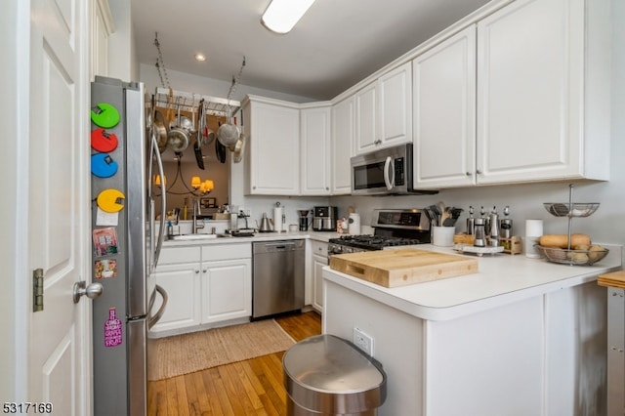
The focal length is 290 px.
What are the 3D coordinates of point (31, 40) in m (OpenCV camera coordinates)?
(-0.63, -0.38, 0.64)

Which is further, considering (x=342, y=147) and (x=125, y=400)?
(x=342, y=147)

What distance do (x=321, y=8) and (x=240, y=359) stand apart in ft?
9.05

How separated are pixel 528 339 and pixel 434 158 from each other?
134 centimetres

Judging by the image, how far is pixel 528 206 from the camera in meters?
1.84

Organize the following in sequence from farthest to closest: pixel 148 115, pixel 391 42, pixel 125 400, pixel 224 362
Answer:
pixel 391 42 → pixel 224 362 → pixel 148 115 → pixel 125 400

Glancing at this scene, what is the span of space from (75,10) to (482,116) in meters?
2.07

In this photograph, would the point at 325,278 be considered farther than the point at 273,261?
No

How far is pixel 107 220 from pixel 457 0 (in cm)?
260

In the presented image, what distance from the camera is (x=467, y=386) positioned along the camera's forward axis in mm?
902

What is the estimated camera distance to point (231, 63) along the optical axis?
298 cm

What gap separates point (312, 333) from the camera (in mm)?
2645

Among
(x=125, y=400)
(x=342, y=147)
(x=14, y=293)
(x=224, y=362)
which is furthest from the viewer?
(x=342, y=147)

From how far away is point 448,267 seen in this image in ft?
3.72

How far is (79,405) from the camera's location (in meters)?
1.06

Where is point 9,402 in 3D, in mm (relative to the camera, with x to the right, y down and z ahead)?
(-616, 396, 579)

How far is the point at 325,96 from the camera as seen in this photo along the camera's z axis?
3.91 metres

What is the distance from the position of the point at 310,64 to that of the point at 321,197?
1636mm

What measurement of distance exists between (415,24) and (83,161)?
8.23 feet

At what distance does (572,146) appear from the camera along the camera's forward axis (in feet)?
4.52

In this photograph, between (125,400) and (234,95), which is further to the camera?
(234,95)

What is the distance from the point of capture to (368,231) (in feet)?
10.4

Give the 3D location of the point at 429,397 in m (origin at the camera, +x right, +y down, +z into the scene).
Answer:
(0.33, 0.55, 0.82)
